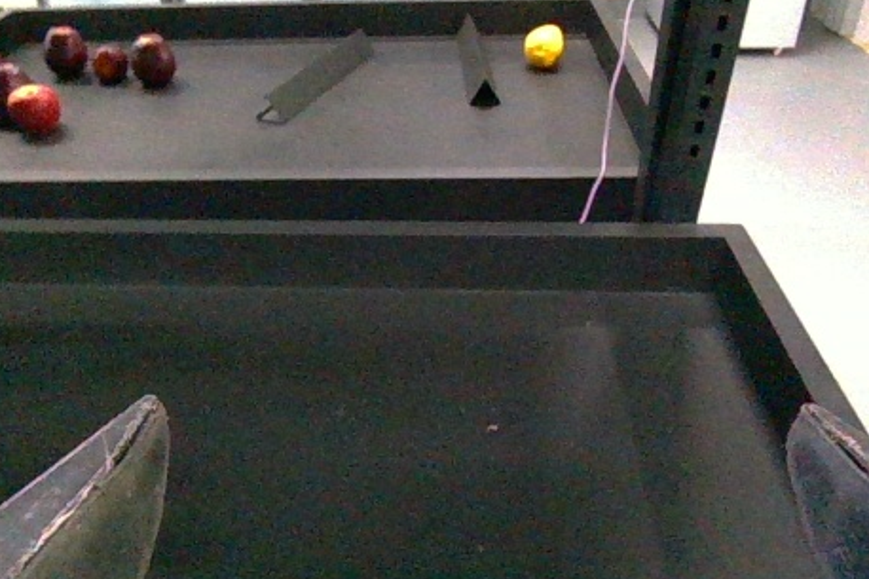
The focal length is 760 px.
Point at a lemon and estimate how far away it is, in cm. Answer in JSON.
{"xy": [545, 46], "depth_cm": 131.8}
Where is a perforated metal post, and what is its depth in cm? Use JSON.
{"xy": [720, 2], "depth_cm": 66.0}
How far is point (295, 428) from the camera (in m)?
0.650
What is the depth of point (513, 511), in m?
0.574
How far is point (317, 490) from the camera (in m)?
0.594
